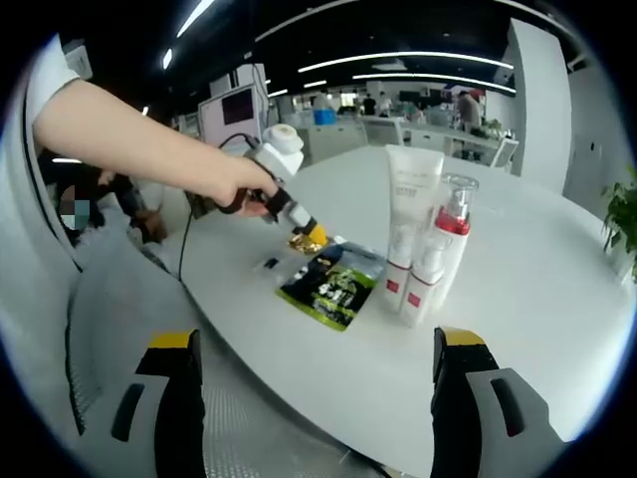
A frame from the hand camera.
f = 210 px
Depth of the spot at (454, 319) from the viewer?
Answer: 21.4 cm
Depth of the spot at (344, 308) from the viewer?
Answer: 26.0 cm
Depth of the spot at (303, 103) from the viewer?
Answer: 418.8 cm
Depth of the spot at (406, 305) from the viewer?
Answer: 20.7 cm
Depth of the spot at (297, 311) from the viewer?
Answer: 26.9 cm
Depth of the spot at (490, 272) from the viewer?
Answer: 25.9 cm
